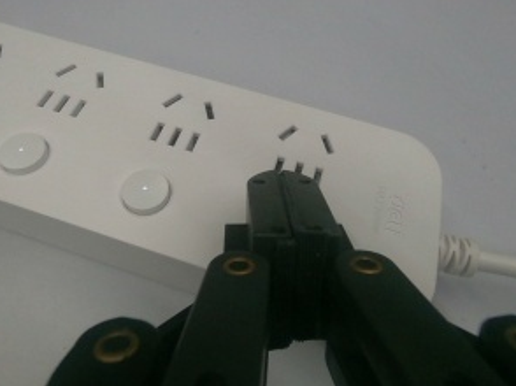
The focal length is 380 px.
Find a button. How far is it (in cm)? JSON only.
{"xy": [144, 192], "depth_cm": 11.3}
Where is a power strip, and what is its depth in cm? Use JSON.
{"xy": [99, 150], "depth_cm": 12.1}
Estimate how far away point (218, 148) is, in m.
0.123
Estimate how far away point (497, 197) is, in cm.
15.6
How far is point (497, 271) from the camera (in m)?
0.121
